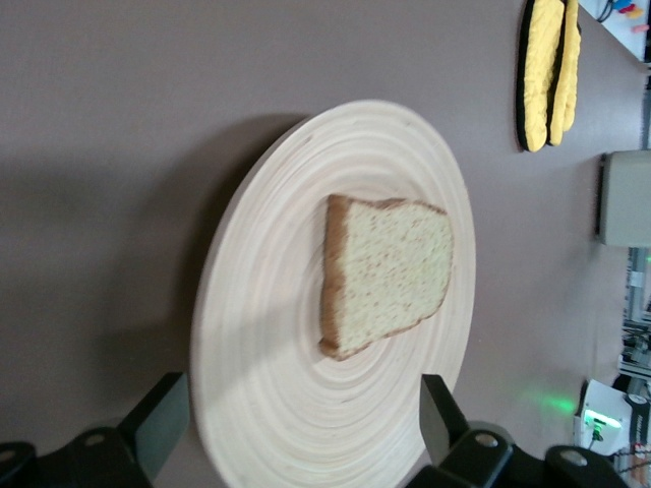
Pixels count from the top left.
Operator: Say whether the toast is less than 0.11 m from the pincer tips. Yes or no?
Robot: no
